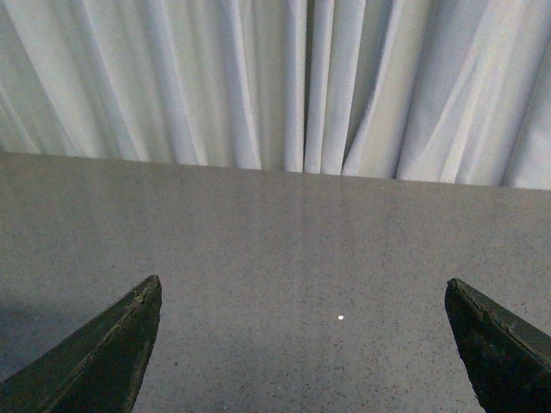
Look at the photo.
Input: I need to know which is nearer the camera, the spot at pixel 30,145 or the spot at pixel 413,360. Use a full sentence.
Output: Between the spot at pixel 30,145 and the spot at pixel 413,360, the one closer to the camera is the spot at pixel 413,360.
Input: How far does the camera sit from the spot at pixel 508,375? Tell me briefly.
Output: The spot at pixel 508,375 sits 7.5 centimetres from the camera.
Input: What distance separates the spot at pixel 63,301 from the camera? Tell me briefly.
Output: The spot at pixel 63,301 sits 41.5 centimetres from the camera.
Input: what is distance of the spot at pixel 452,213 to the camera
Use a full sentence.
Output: The camera sees the spot at pixel 452,213 at a depth of 55.4 centimetres.
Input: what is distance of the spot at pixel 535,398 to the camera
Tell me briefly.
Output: The spot at pixel 535,398 sits 6.9 centimetres from the camera.
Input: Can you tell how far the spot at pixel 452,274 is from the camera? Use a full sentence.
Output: The spot at pixel 452,274 appears at a camera distance of 43.5 centimetres.
